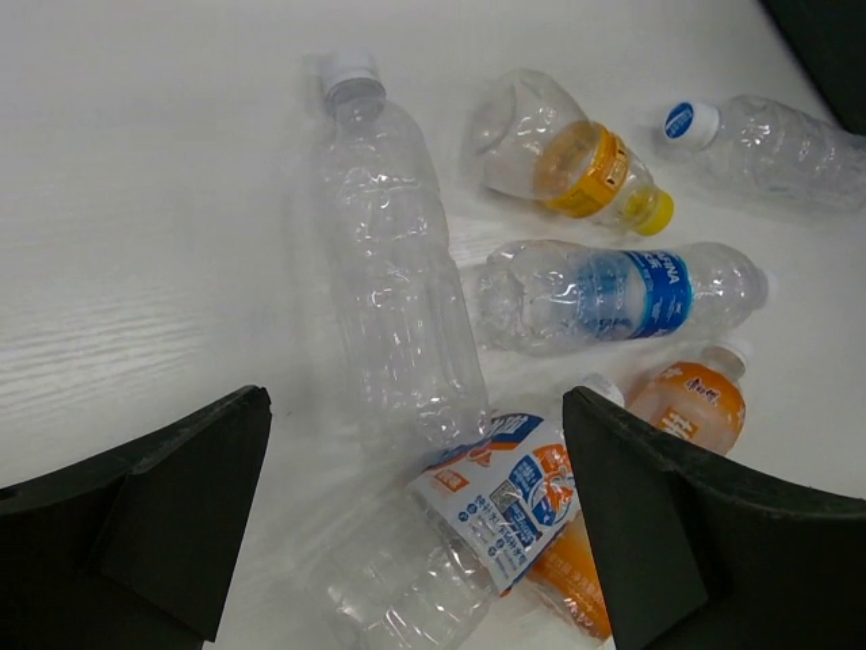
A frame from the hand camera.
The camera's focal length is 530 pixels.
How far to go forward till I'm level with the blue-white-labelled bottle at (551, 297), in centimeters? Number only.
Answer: 10.7
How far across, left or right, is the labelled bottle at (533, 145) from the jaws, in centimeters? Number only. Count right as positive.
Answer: 6.0
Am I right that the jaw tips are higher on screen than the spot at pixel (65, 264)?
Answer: no
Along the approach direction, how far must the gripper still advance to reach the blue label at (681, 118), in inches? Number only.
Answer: 10.4
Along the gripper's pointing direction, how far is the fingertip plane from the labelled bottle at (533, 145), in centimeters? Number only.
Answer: 18.1
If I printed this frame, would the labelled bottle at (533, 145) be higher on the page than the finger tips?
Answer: yes
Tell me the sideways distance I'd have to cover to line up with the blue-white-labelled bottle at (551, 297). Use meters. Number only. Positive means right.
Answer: 0.066
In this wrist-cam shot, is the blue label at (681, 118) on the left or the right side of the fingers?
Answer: right
